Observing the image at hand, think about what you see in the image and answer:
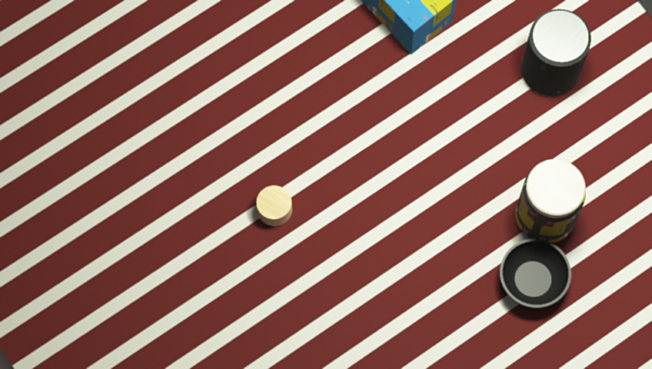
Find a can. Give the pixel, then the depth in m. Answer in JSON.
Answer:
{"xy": [555, 52], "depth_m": 2.123}

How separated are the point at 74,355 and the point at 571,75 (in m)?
0.687

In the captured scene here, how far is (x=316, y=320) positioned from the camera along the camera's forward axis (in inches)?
84.14

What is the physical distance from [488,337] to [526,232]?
5.34 inches

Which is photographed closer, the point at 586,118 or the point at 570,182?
the point at 570,182

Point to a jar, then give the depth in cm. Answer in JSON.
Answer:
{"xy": [550, 201], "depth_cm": 206.1}

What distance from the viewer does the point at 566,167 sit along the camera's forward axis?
207.3 centimetres

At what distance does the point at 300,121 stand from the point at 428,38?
0.633ft

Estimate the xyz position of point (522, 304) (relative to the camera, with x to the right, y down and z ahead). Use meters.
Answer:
(0.232, 0.142, 2.110)

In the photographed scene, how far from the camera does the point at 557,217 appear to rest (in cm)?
206.5

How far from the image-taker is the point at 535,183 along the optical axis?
2068 mm

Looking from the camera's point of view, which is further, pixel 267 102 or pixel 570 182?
pixel 267 102

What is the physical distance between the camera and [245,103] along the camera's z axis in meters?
2.223

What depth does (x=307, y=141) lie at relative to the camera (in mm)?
2207

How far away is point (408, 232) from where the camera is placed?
2170 millimetres

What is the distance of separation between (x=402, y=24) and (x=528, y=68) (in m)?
0.164

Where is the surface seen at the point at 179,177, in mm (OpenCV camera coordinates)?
(-180, -8, 2194)

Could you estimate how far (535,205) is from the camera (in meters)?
2.061

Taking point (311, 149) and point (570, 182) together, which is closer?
point (570, 182)
